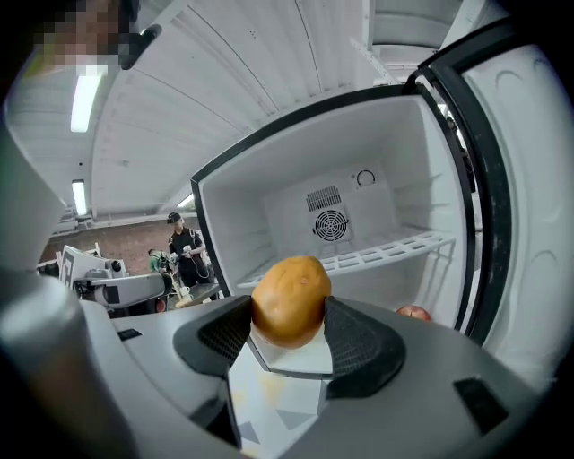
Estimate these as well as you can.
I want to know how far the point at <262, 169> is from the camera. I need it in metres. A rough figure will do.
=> 0.23 metres
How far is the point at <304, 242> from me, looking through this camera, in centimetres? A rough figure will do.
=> 37 centimetres
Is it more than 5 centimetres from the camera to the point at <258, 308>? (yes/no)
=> Yes
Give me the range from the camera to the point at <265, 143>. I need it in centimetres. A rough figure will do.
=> 17 centimetres
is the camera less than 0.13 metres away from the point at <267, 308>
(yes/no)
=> Yes
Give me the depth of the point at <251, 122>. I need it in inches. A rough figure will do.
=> 72 inches
